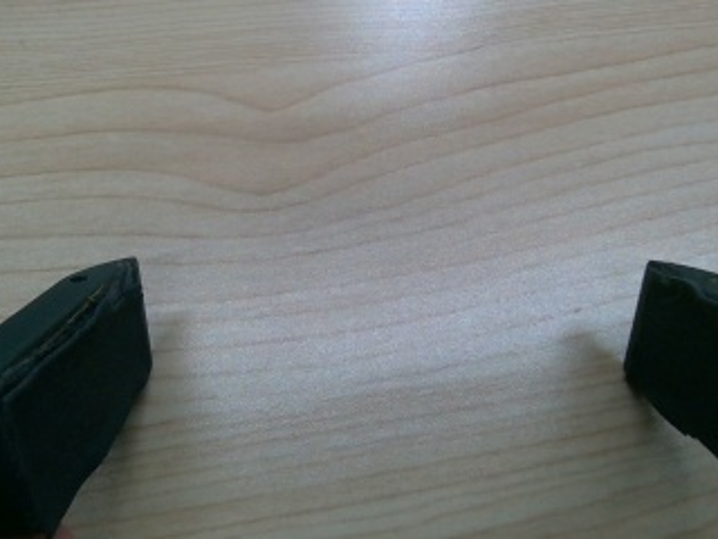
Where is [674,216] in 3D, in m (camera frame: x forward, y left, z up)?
(0.113, -0.071, 0.012)

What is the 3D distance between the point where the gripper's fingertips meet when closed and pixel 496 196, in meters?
0.033

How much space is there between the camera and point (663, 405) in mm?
86

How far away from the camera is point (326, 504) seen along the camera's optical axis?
0.086 m

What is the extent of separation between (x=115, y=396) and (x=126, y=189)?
58 millimetres

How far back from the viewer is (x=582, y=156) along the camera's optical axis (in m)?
0.119

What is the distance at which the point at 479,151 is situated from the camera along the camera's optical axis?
0.119 m

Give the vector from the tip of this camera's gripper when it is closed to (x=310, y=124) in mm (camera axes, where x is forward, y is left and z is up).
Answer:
(9, 17, 38)

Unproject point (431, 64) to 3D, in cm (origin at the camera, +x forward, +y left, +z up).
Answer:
(13.0, -1.9, 5.5)

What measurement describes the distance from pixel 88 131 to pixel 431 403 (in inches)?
4.09

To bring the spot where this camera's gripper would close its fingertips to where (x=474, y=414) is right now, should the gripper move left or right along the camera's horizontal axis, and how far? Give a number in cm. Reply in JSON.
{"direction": "right", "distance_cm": 1.7}

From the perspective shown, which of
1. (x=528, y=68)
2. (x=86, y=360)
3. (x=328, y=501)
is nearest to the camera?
(x=86, y=360)

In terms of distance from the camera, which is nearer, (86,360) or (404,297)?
(86,360)

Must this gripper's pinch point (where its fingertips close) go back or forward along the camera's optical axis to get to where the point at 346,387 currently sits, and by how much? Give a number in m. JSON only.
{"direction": "back", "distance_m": 0.017}

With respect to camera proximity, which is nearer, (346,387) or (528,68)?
(346,387)

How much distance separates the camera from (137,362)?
81mm

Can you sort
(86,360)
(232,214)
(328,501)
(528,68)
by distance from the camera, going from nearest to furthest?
1. (86,360)
2. (328,501)
3. (232,214)
4. (528,68)

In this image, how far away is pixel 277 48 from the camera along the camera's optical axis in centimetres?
13.1

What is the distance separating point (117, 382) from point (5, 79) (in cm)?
10.2

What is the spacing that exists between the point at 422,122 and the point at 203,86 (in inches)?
2.27

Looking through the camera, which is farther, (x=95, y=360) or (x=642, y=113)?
(x=642, y=113)

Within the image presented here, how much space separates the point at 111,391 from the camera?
7.1cm

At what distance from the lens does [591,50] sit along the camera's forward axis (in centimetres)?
13.4

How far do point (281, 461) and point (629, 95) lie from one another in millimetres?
122

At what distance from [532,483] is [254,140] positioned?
9.5cm

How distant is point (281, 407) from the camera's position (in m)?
0.093

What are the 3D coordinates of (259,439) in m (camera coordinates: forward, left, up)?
(0.090, 0.019, -0.032)
